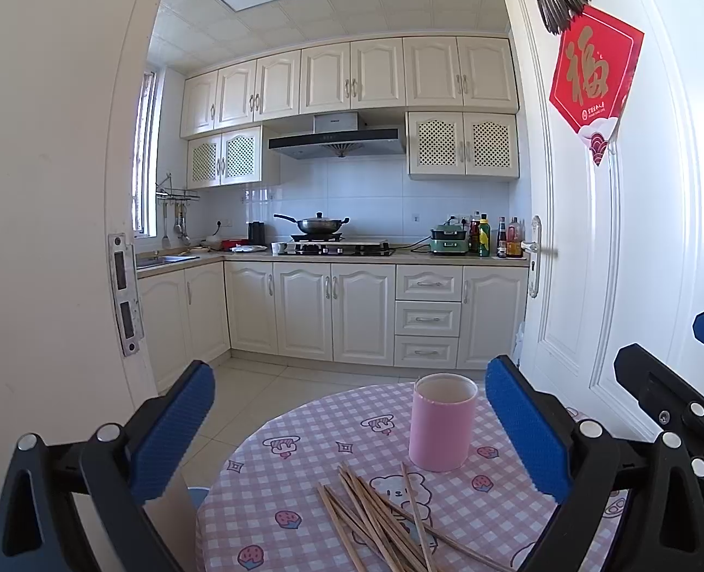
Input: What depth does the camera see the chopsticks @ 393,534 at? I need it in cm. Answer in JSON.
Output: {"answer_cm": 26.9}
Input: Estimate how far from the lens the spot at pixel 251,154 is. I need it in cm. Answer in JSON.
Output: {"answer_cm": 230.7}
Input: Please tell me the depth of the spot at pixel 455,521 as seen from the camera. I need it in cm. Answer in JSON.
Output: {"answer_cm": 28.4}
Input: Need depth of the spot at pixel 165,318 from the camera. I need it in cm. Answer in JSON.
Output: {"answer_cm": 167.8}
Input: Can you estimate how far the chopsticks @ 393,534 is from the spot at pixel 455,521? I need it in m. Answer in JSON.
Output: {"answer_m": 0.070}
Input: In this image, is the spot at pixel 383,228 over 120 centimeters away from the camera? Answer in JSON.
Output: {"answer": true}
